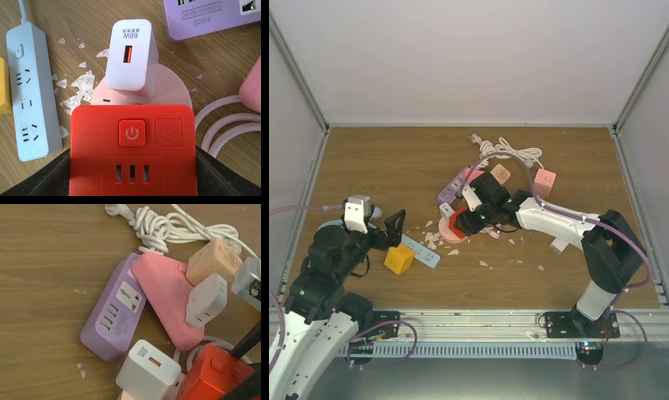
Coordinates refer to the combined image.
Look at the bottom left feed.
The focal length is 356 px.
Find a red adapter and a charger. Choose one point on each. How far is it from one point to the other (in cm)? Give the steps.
Red adapter: at (222, 392), depth ≈ 29.3 cm
Charger: at (149, 372), depth ≈ 32.6 cm
Offset across the image ≈ 5.9 cm
Depth offset = 32.6 − 29.3 = 3.3 cm
Total distance = √(offset across the image² + depth offset²) = √(5.9² + 3.3²) = 6.8 cm
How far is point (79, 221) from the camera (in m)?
0.60
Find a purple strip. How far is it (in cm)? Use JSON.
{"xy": [113, 311], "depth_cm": 42.0}
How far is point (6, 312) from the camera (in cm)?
42.3
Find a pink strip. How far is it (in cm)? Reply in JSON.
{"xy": [172, 298], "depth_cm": 44.7}
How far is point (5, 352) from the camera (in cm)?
38.3
